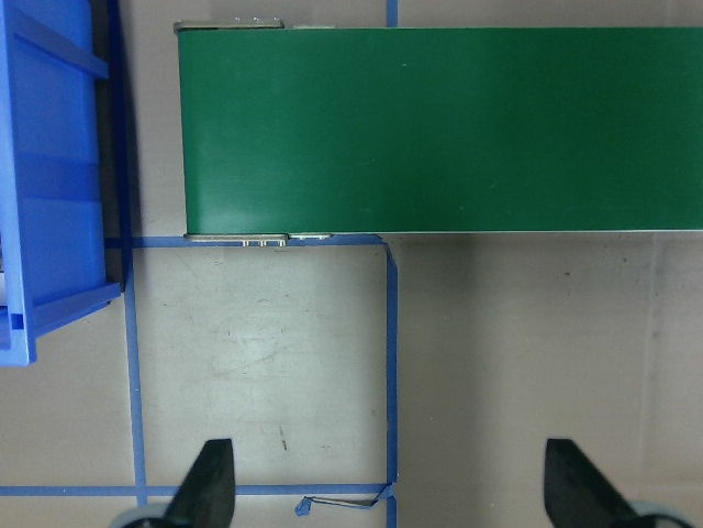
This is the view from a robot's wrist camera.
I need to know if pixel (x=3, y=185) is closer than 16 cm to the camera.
no
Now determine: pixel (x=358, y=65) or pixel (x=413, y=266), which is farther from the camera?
Of pixel (x=358, y=65) and pixel (x=413, y=266), the one sitting further away is pixel (x=413, y=266).
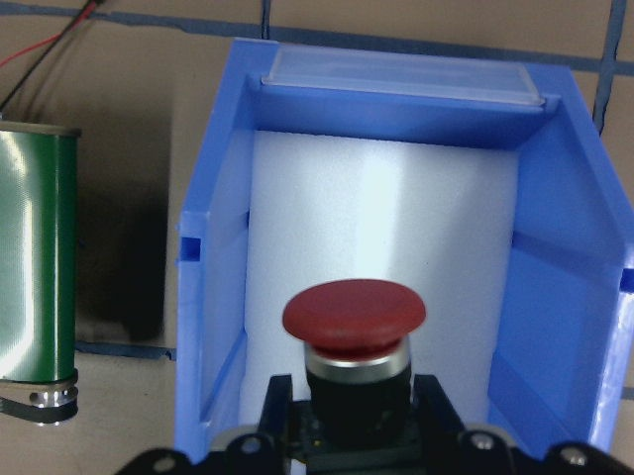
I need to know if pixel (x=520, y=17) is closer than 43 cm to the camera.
yes
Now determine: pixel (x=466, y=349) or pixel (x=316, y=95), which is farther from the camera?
Of pixel (x=466, y=349) and pixel (x=316, y=95), the one sitting further away is pixel (x=466, y=349).
